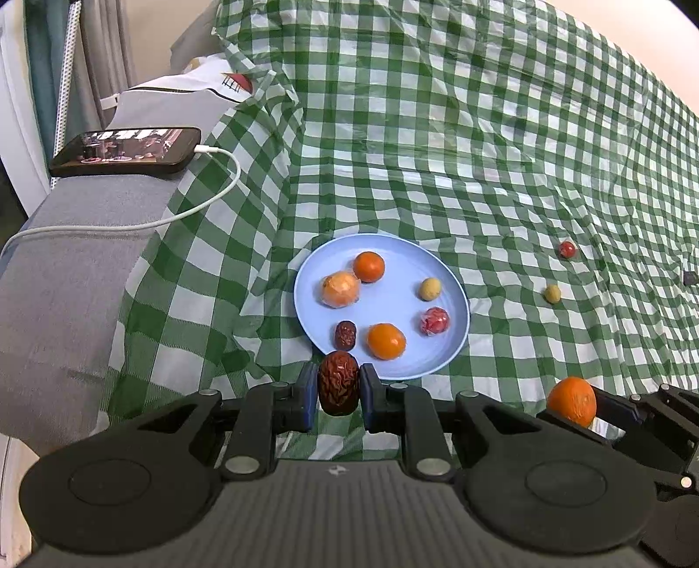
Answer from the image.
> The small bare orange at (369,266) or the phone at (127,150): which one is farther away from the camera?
The small bare orange
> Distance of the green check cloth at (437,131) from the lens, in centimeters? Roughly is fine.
Approximately 58 centimeters
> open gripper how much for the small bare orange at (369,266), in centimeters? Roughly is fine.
Approximately 4 centimeters
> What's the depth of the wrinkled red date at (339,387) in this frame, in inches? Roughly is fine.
Approximately 5 inches
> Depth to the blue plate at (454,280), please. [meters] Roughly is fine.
Approximately 0.38 meters
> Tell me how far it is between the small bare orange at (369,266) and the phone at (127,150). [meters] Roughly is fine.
Approximately 0.29 meters
